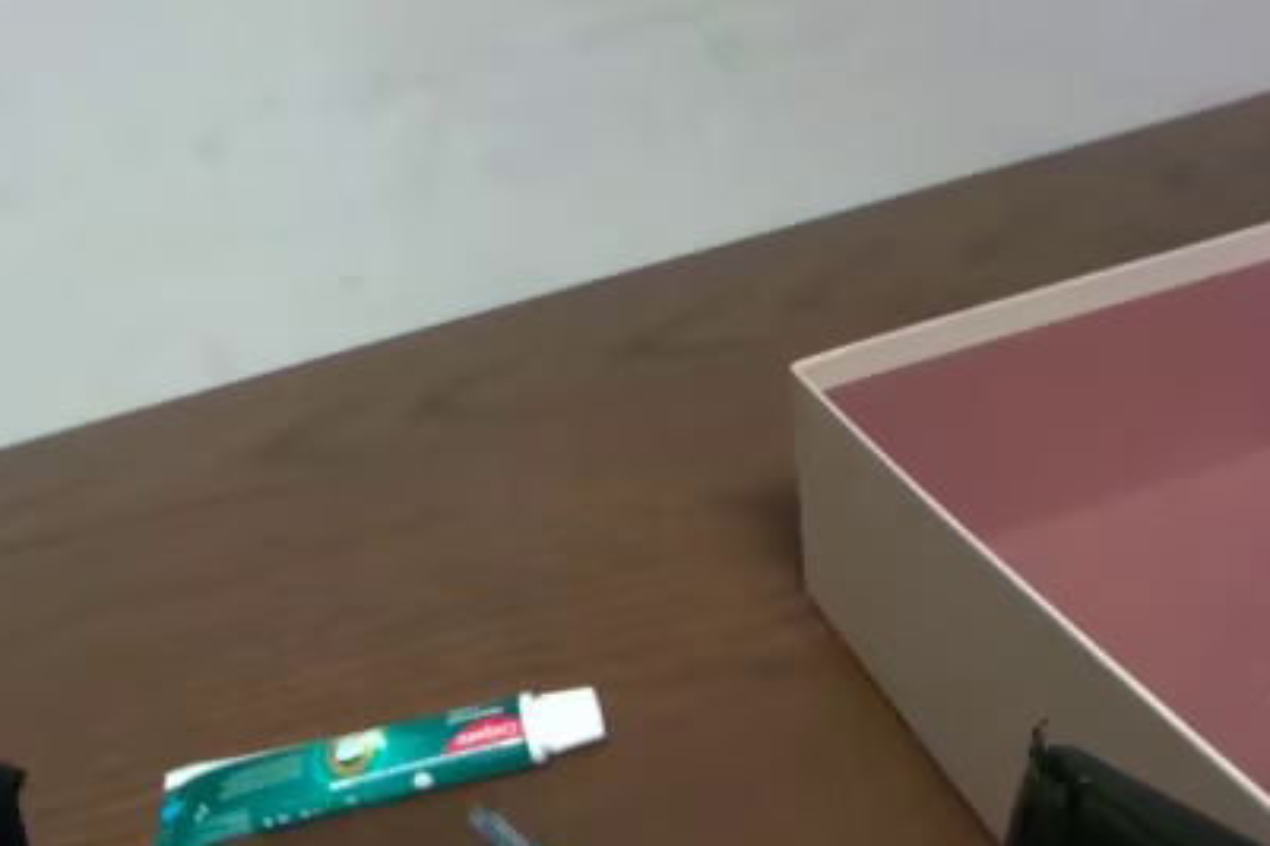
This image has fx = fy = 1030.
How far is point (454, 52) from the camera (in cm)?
55.0
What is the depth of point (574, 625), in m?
0.372
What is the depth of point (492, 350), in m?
0.577
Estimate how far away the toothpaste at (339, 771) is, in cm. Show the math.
Real span: about 14.3 cm
Edge pixels: (162, 817), (597, 705)
Span in pixels = sqrt((597 - 162)^2 + (817 - 705)^2) = 449 px
Distance from the camera = focal length * real span / span in pixels = 1030 * 14.3 / 449 = 32.8 cm
